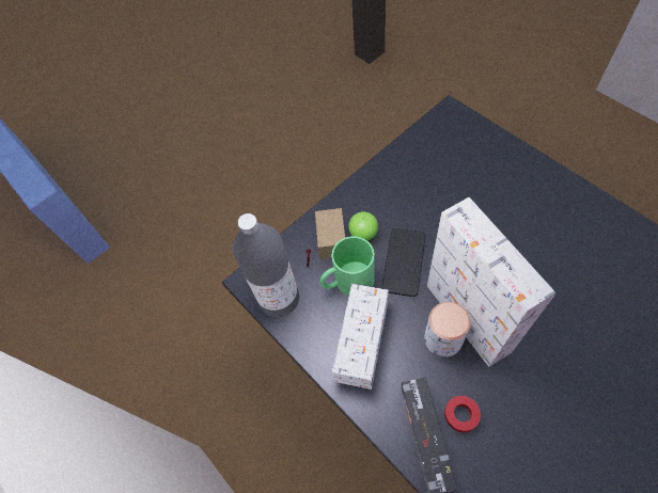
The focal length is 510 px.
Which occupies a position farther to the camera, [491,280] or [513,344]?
[513,344]

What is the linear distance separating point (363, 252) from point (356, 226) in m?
0.068

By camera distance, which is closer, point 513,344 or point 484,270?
point 484,270

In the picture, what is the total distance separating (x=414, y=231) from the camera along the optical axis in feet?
3.733

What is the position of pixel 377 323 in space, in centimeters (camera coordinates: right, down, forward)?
(9.4, 14.8, 97.4)

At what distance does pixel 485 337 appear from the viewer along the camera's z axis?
3.041 ft

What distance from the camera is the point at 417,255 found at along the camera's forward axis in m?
1.107

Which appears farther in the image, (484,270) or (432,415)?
(432,415)

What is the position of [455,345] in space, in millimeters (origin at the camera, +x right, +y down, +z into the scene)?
(234, 182, 939)

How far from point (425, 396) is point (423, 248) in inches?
12.97

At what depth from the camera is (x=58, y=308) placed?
2.015 metres

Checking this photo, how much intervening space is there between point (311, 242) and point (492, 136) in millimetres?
528

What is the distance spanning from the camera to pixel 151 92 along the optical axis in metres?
2.579

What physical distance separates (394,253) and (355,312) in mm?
192

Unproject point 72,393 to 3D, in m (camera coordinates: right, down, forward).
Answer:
(-0.487, 0.279, 0.958)

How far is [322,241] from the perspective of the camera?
3.571 ft

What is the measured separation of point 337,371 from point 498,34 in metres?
2.245

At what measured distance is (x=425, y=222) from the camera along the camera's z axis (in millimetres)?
1156

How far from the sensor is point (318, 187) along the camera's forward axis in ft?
7.219

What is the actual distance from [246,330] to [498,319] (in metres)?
1.233

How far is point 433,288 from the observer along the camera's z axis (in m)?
1.052
